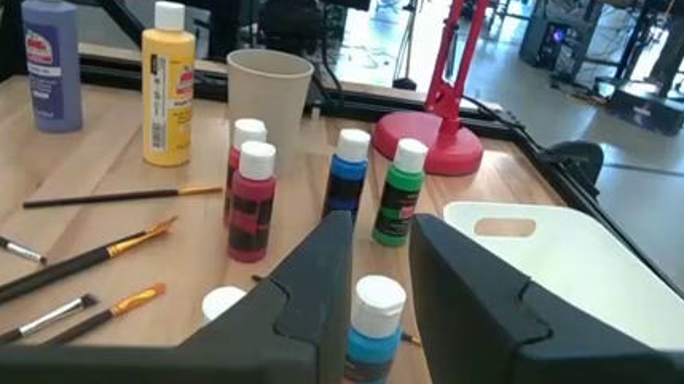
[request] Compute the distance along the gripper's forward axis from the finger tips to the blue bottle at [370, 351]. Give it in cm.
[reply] The blue bottle at [370, 351] is 12.6 centimetres ahead.
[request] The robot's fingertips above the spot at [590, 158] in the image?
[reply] No.
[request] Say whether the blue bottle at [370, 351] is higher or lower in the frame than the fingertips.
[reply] In the frame, the blue bottle at [370, 351] appears lower than the fingertips.
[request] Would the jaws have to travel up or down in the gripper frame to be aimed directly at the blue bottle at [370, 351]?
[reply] The gripper should go down.
